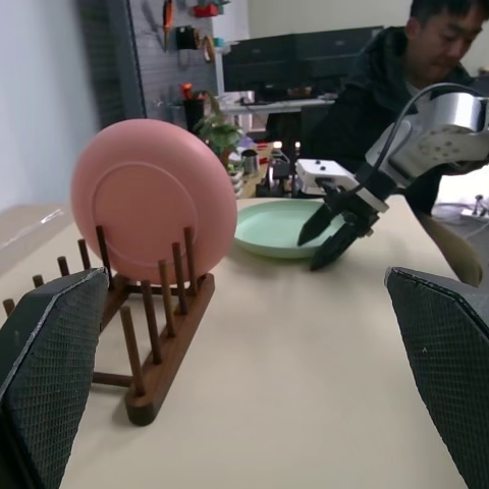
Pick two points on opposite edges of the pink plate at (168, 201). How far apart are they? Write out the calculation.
True size ≈ 17.1 cm
Endpoints: (71, 201), (234, 201)
Size in pixels = 234 - 71 = 163 px
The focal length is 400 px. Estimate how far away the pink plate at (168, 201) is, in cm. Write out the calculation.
Depth = focal length * true size / size in pixels = 400 * 17.1 / 163 = 42.0 cm
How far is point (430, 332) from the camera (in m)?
0.083
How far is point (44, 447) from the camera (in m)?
0.067
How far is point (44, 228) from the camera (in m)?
0.711
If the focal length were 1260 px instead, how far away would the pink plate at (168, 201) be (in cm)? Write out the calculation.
Depth = focal length * true size / size in pixels = 1260 * 17.1 / 163 = 132.2 cm
